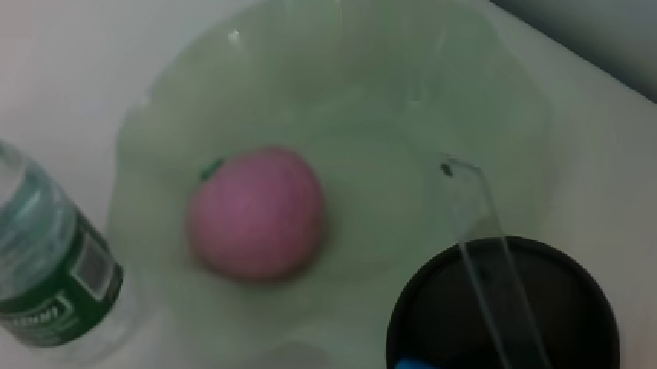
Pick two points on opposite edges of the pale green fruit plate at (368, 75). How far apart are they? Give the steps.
Physical size ≈ 20.8 cm
Edges: (165, 302), (490, 25)
Size in pixels = √((490 − 165)² + (302 − 25)²) = 427 px
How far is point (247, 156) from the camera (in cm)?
45.0
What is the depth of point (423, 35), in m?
0.503
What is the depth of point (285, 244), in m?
0.436
